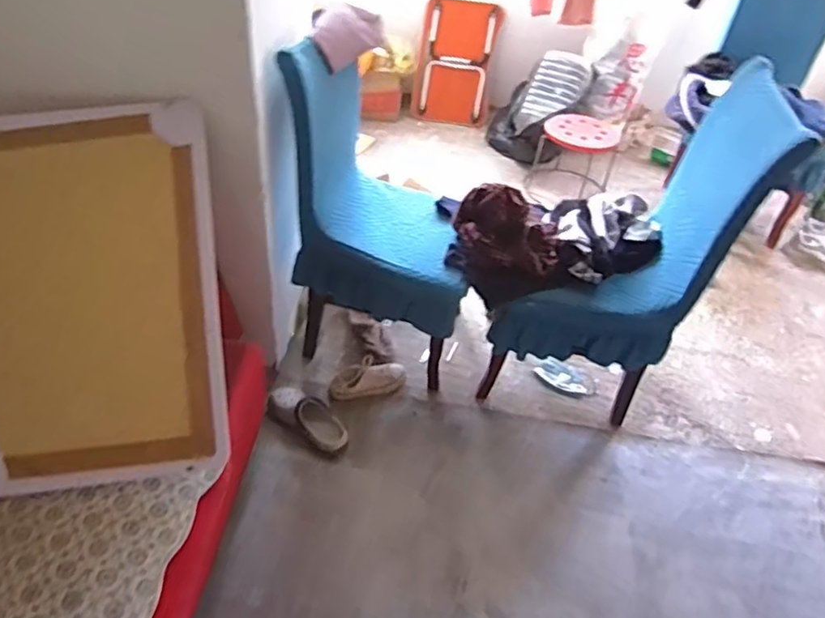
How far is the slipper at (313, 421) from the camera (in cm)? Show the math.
Opposite edges: (272, 390), (346, 448)
True size across the line of sight ≈ 27.3 cm
Size in pixels = sqrt((346 - 272)^2 + (448 - 390)^2) = 94 px
Focal length ≈ 610 px
Distance = focal length * true size / size in pixels = 610 * 27.3 / 94 = 177.2 cm
